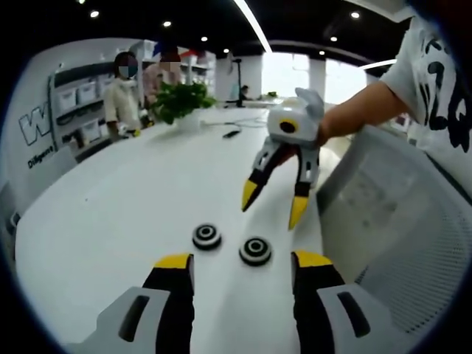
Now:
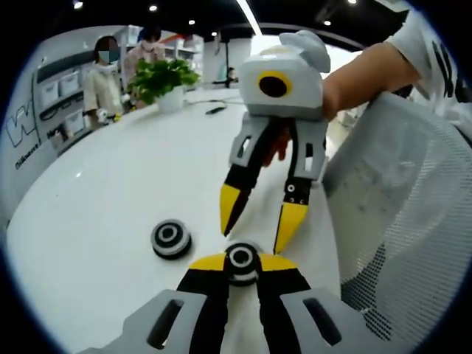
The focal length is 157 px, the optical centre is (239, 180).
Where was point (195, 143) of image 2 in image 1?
[217, 165]
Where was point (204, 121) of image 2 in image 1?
[222, 144]
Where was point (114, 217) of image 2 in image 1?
[155, 221]
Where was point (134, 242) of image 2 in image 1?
[176, 239]
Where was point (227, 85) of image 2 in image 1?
[239, 105]
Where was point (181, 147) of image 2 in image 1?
[206, 168]
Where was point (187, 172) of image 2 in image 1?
[213, 189]
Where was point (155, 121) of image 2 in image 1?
[177, 140]
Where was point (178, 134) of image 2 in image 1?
[201, 156]
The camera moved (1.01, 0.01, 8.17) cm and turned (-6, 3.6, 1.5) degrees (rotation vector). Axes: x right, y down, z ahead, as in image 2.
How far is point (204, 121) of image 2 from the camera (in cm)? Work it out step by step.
Match in image 1: (222, 144)
Lens distortion: too large to triangulate
Depth ≈ 48.5 cm
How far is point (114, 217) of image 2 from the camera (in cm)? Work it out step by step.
Match in image 1: (155, 221)
Lens distortion: too large to triangulate
Depth ≈ 16.7 cm
